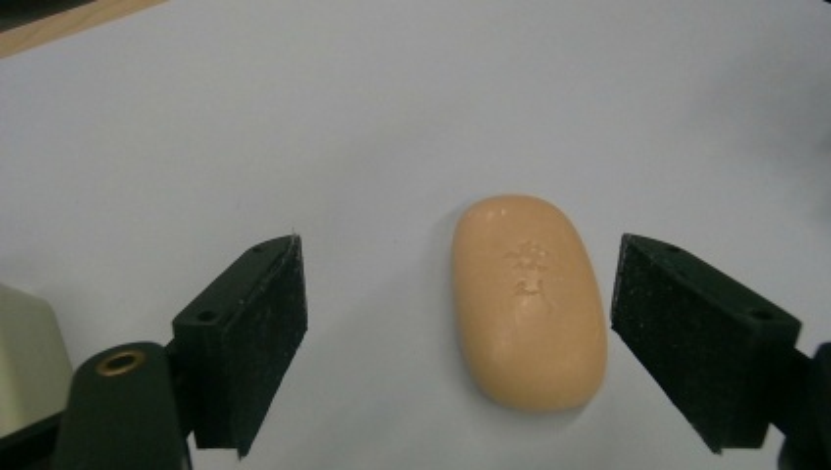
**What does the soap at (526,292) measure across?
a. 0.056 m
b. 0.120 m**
a

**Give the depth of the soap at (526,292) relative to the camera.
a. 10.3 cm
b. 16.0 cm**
b

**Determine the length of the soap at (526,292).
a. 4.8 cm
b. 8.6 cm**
b

